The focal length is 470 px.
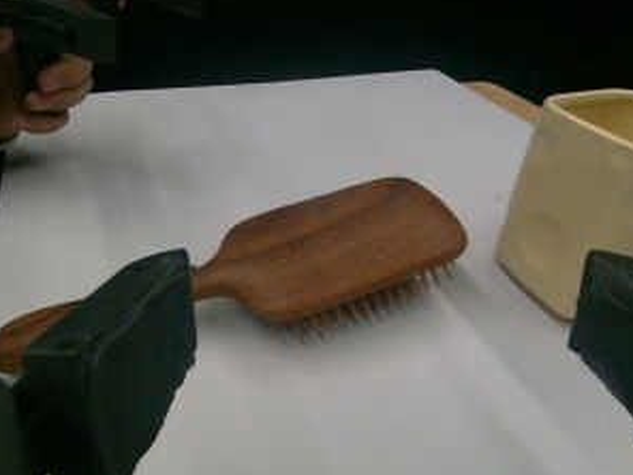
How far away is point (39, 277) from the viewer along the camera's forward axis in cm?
27.7

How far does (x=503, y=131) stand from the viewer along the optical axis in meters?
0.480

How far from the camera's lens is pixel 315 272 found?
0.227 meters

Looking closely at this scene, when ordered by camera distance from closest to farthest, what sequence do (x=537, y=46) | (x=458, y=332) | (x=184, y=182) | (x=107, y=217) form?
(x=458, y=332) < (x=107, y=217) < (x=184, y=182) < (x=537, y=46)

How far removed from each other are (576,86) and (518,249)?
1.372 metres

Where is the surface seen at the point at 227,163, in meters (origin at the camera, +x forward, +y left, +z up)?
(0.393, 0.073, 0.061)

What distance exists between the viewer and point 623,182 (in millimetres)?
204

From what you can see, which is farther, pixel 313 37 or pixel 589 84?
pixel 589 84

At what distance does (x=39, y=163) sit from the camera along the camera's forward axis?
0.379 m

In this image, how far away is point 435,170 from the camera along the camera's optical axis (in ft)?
1.322

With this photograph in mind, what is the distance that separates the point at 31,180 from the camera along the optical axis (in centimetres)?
35.8

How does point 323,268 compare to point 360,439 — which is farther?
point 323,268

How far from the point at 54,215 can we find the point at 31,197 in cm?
3.0

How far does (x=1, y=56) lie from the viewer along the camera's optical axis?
12.49 inches

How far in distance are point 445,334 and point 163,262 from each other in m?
0.197

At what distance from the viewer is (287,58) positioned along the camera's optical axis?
31.44 inches

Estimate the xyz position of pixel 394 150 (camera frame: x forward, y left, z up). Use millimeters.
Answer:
(429, -73, 80)

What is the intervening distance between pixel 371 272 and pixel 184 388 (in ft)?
0.339

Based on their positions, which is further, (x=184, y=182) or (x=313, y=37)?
(x=313, y=37)

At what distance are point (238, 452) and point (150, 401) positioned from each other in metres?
0.136

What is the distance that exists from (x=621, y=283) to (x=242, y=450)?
167 millimetres

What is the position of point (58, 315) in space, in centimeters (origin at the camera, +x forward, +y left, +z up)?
(22.8, 12.2, -3.7)

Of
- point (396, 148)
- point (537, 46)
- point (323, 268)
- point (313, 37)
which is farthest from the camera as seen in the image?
point (537, 46)
